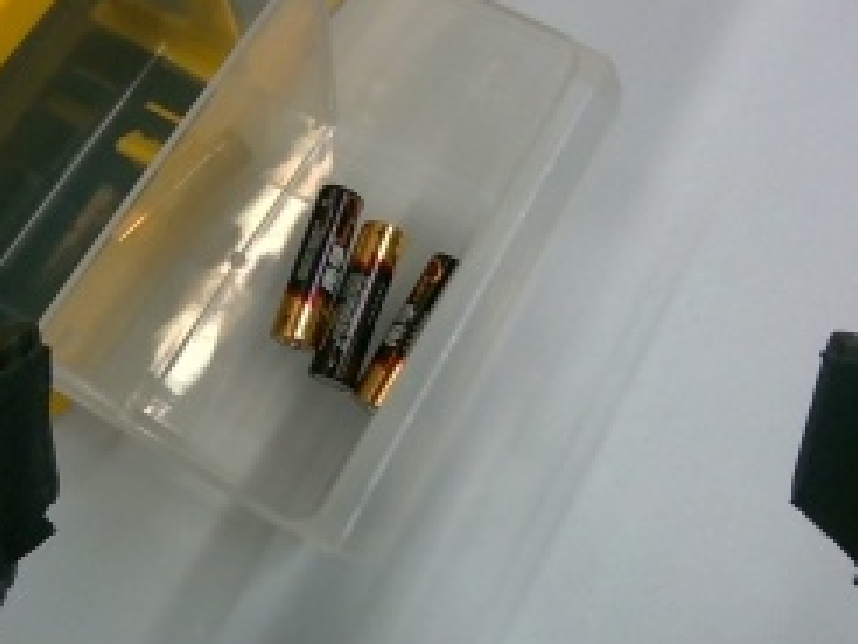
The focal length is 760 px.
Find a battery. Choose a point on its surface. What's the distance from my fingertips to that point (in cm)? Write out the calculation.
Where the fingertips would meet: pixel (418, 380), depth ~ 11.4 cm
Battery: pixel (306, 316), depth ~ 21.8 cm
Forward = object depth - fingertip depth = 21.8 - 11.4 = 10.4 cm
Right of the fingertips ~ -2.3 cm
Down from the fingertips ~ -1.1 cm
Distance = sqrt(forward**2 + right**2 + down**2) = sqrt(10.4**2 + (-2.3)**2 + (-1.1)**2) = 10.7 cm
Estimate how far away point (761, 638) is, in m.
0.213
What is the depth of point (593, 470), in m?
0.231
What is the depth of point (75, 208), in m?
0.243
